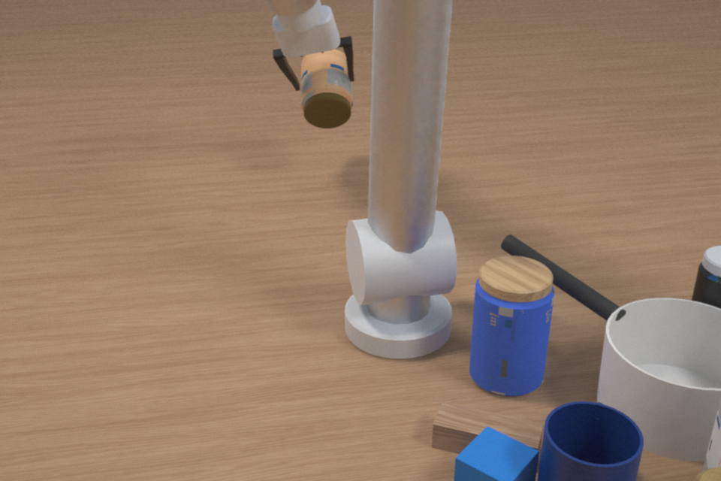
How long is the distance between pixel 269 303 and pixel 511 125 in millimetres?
813

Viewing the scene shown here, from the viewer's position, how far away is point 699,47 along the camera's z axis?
88.97 inches

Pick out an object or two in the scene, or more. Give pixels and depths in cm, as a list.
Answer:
- pot [659,350]: 99.1 cm

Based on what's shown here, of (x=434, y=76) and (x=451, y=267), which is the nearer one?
(x=434, y=76)

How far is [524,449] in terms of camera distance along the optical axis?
2.602ft

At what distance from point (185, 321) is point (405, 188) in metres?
0.368

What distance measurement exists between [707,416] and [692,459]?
59mm

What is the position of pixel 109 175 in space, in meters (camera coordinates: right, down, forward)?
(-0.460, -0.119, 1.514)

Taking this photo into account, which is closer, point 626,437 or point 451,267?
point 626,437

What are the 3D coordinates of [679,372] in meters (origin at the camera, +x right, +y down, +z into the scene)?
(0.380, 0.157, 0.986)

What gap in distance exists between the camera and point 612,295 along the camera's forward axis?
1.144 m

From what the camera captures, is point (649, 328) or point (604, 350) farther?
point (649, 328)

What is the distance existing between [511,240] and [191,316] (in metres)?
0.433

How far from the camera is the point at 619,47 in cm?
226.3

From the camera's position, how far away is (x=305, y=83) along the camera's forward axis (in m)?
1.358

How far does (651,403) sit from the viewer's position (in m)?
0.846

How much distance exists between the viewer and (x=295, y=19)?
1.203 m

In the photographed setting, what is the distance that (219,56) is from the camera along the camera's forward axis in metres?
2.199
